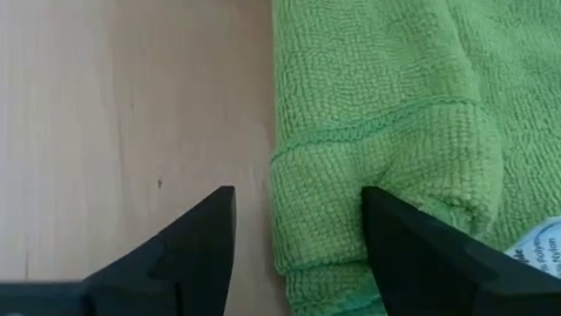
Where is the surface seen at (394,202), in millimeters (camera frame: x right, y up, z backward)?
(28, -11, -94)

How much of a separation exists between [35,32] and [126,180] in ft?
0.208

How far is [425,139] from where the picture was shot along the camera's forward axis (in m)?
0.113

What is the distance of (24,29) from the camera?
0.410 feet

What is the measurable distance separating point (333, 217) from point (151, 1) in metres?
0.100

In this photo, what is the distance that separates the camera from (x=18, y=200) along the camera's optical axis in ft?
0.351

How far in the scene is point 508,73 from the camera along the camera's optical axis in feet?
0.469

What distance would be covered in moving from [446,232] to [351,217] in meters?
0.033

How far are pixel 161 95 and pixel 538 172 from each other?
0.127 meters

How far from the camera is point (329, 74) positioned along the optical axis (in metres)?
0.122

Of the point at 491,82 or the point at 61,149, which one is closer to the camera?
the point at 61,149

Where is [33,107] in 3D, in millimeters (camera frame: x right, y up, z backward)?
(-78, 16, -117)

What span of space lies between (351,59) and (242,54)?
3.8cm

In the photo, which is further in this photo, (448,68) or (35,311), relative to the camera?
(448,68)

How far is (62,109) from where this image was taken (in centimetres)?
11.8

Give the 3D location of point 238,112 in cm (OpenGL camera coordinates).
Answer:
(-1.4, 1.5, -12.5)

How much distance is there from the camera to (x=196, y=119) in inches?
4.80

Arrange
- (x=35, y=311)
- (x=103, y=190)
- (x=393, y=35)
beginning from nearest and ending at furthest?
(x=35, y=311) → (x=103, y=190) → (x=393, y=35)

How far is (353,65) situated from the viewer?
0.125 m

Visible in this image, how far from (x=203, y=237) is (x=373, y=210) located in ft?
0.145

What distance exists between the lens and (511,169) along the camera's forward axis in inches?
5.05

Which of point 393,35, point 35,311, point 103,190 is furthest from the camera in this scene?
point 393,35
